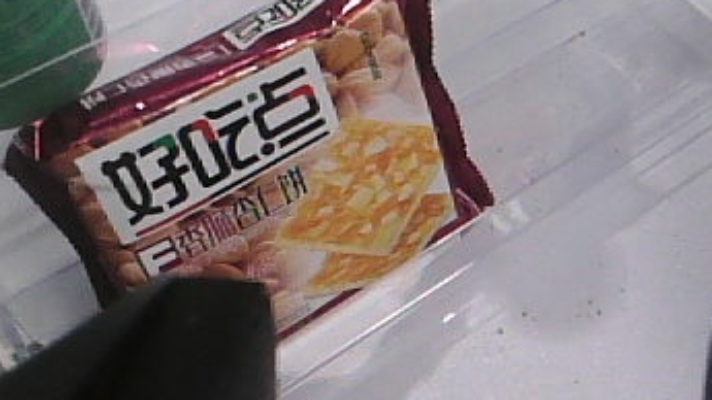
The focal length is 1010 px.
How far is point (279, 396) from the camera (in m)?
0.388
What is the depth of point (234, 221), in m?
0.339
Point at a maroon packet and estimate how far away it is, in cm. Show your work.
Pixel: (287, 153)
Endpoints: (83, 263), (443, 89)
Span in the image = √((443 - 83)² + (263 - 89)²) = 400 px
True span ≈ 13.7 cm
Distance from the camera = focal length · true span / span in the image = 1010 · 13.7 / 400 = 34.6 cm
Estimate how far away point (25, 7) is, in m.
0.309
